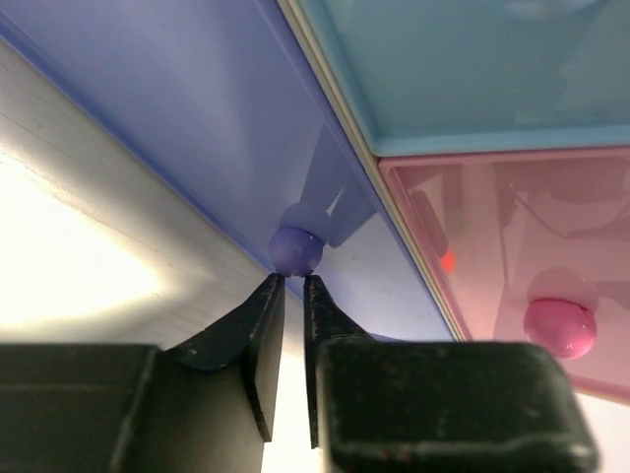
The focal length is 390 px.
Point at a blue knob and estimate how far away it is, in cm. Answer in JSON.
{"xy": [295, 249], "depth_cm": 13.1}
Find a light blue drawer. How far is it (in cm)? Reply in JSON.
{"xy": [472, 69], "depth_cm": 6.8}
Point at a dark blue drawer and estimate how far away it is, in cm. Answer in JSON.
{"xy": [187, 128], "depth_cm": 10.6}
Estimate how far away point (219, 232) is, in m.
0.160
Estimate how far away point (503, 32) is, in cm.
6.2
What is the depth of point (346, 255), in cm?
13.8
